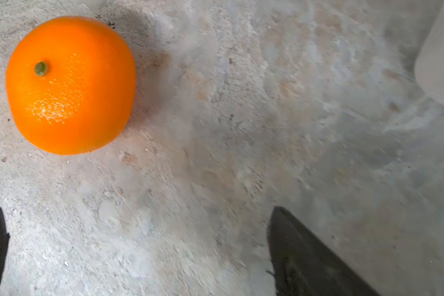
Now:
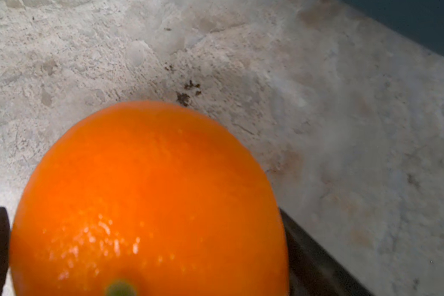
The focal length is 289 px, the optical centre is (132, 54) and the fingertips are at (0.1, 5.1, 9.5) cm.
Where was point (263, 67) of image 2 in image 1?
[149, 10]
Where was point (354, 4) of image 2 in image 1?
out of view
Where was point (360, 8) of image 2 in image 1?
out of view
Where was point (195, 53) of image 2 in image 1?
[112, 7]
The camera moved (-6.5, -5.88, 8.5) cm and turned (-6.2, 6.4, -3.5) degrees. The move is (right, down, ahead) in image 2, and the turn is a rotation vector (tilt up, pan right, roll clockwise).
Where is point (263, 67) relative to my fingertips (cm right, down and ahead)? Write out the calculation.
Same point in image 1: (149, 10)
Lens distortion: small
With the camera's turn undone = (149, 10) rotated by (6.2, -6.4, 3.5) degrees = (120, -22)
Disparity in x = 120 - 263 = -143 px
Pixels from centre = 120 - 132 = -12 px
Depth = (focal length * move right - pixels from centre * move ahead) / disparity = (289 * (-6.5) - (-12) * 8.5) / (-143) = (-1878.5 - (-102)) / (-143) = -1776.5 / (-143) = 12.4 cm
Right of the camera = (x - centre x) * depth / focal length = (263 - 132) * 12.4 / 289 = 5.6 cm
Down from the camera = (y - centre y) * depth / focal length = (67 - 54) * 12.4 / 289 = 0.6 cm
From the fingertips = (right, down, depth) - fingertips = (5.6, 0.6, 12.4) - (0.1, 5.1, 9.5) = (5.5, -4.5, 2.9) cm
If I closed now, would that point be between the fingertips? no
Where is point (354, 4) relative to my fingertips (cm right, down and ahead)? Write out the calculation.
Same point in image 1: out of view, so can't triangulate
Estimated depth ~ 11.1 cm
Right of the camera = (x - centre x) * depth / focal length = (354 - 132) * 11.1 / 289 = 8.5 cm
Down from the camera = (y - centre y) * depth / focal length = (4 - 54) * 11.1 / 289 = -1.9 cm
From the fingertips = (right, down, depth) - fingertips = (8.5, -1.9, 11.1) - (0.1, 5.1, 9.5) = (8.4, -7.0, 1.6) cm
If I closed now, would that point be between the fingertips? no
